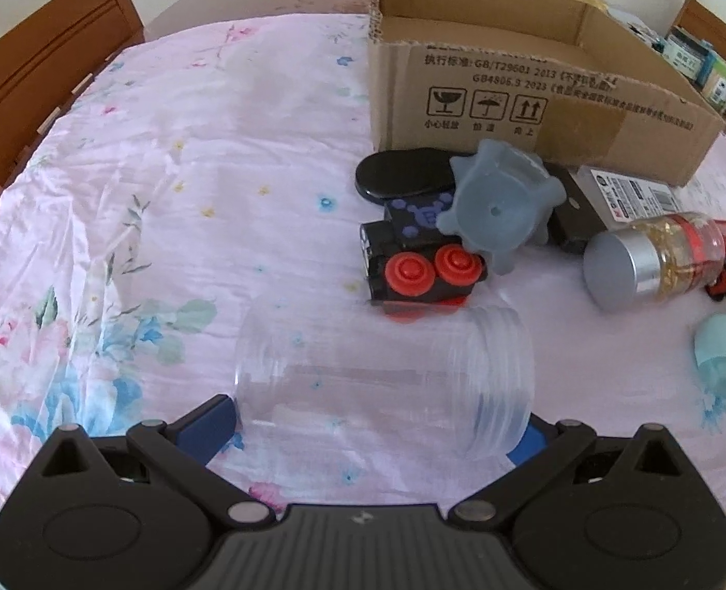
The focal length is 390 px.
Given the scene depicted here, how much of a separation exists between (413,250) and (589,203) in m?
0.131

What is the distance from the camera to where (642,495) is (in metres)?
0.052

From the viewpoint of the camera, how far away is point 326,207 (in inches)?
8.00

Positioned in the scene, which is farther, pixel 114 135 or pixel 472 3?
pixel 472 3

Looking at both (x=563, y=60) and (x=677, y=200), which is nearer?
(x=677, y=200)

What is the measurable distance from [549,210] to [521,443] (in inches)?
3.39

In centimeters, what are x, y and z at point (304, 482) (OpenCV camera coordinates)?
(-2.3, 7.2, 13.5)

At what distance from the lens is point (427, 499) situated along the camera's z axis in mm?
131

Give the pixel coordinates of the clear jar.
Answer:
(385, 374)

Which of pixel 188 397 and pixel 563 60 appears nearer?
pixel 188 397

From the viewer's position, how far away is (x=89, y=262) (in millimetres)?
180

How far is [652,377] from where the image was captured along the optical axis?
154mm

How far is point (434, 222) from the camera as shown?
162 mm

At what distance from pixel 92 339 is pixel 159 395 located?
0.172 feet

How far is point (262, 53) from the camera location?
302 mm

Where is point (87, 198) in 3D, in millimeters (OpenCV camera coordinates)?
(-188, -67, 208)

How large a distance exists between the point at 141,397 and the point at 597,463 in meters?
0.173

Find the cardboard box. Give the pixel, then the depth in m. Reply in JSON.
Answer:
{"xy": [522, 94], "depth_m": 0.178}

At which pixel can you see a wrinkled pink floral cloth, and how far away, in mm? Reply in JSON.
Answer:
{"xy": [160, 177], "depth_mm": 214}

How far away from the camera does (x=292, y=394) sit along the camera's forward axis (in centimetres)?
14.3
